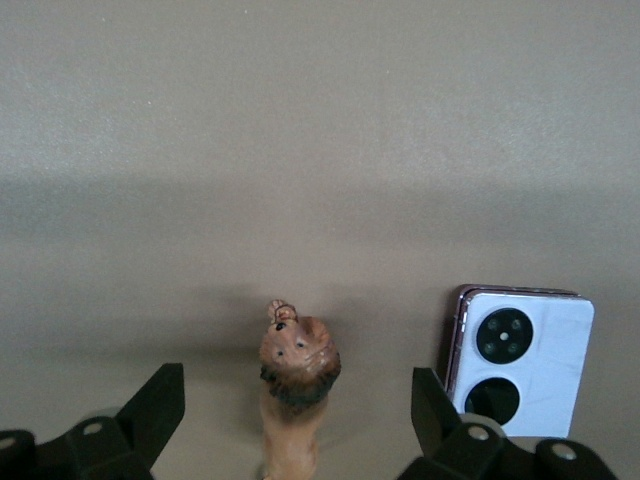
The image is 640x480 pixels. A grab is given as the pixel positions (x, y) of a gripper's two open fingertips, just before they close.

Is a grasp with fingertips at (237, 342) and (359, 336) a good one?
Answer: Yes

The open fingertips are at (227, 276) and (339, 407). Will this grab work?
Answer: Yes

